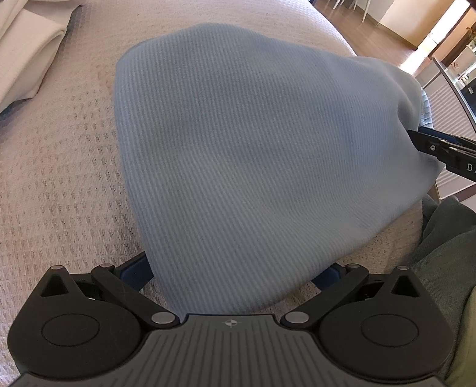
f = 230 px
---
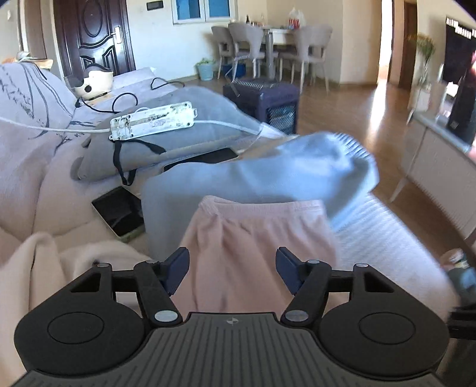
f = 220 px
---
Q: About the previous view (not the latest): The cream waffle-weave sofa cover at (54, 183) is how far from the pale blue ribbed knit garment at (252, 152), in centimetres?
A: Approximately 12.7cm.
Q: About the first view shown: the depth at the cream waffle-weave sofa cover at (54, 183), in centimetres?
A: Roughly 11.2cm.
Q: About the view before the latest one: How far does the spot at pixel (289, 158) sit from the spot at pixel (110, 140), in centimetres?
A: approx 11.3cm
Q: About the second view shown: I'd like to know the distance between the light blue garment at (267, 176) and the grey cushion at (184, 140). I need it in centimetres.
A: Just about 21.3cm.
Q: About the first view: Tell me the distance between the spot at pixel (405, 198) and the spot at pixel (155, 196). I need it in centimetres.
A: I get 18.3cm.
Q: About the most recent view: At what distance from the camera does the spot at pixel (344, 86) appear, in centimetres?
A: Maybe 269.5cm.
